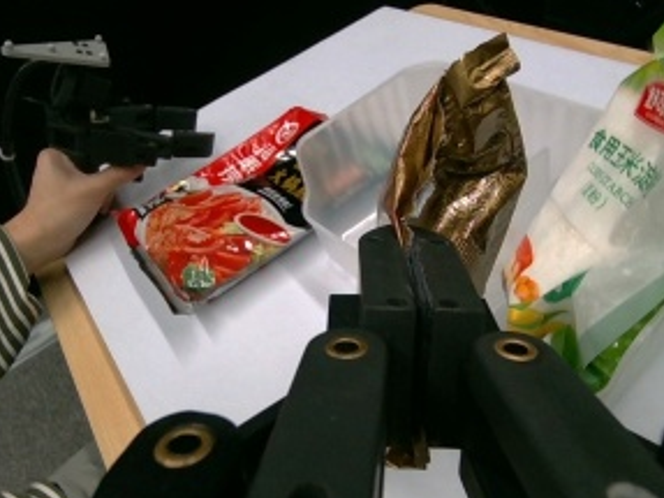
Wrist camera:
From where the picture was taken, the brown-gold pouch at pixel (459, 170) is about 11.7cm away.
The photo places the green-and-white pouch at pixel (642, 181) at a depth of 21.0cm.
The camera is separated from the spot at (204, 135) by 47.4cm.
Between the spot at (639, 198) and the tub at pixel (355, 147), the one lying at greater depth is the tub at pixel (355, 147).
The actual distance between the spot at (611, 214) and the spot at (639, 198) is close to 1.5cm.
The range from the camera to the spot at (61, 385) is 125.0cm.
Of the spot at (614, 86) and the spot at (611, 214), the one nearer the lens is the spot at (611, 214).
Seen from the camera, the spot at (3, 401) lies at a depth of 126.2cm.
